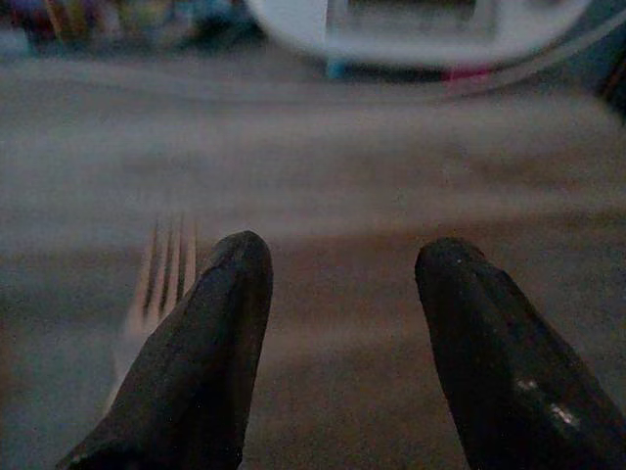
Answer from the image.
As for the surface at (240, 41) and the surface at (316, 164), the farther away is the surface at (240, 41).
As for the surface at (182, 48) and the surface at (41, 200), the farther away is the surface at (182, 48).
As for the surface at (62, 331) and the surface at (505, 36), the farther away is the surface at (505, 36).
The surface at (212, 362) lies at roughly 2.4 in from the camera.
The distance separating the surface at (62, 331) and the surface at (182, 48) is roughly 11.1 in.
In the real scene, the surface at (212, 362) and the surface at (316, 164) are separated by 6.2 in, point to point.
